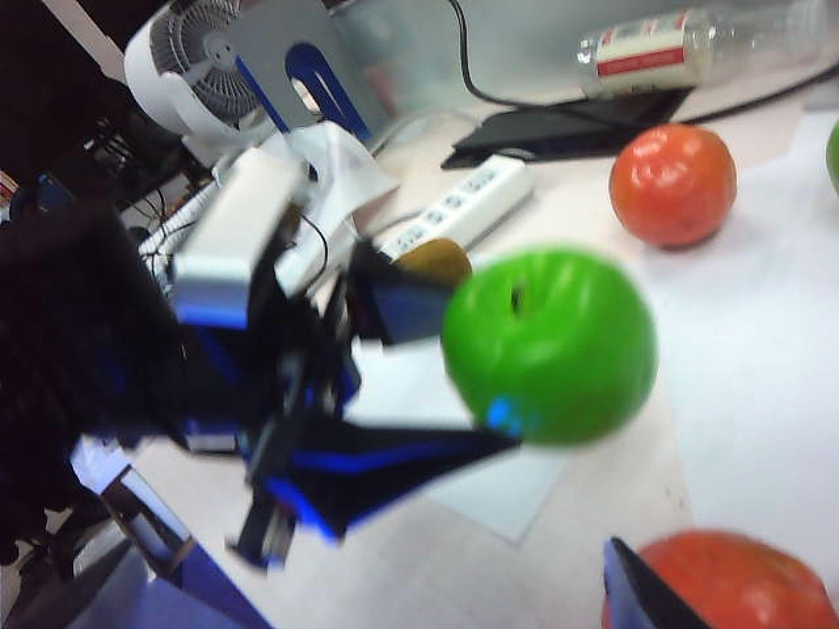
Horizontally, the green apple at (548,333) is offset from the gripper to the right.
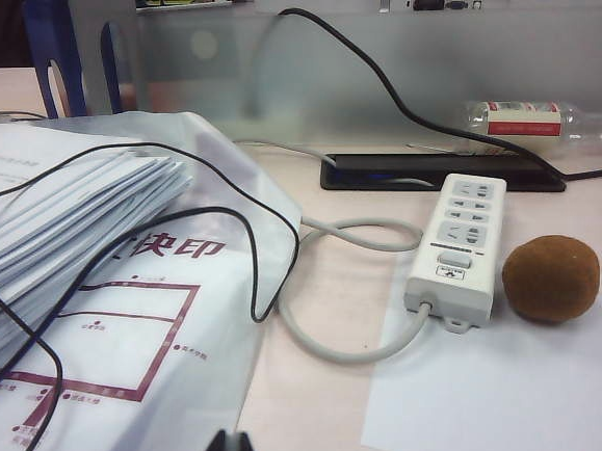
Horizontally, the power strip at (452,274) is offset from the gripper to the right.
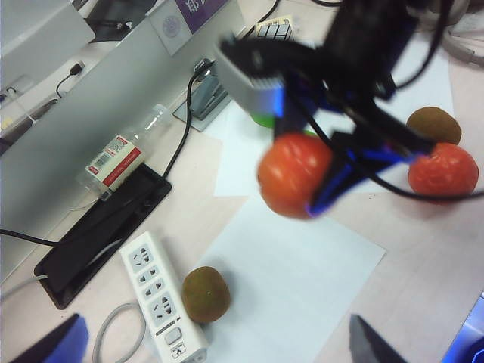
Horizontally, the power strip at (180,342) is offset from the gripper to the left.
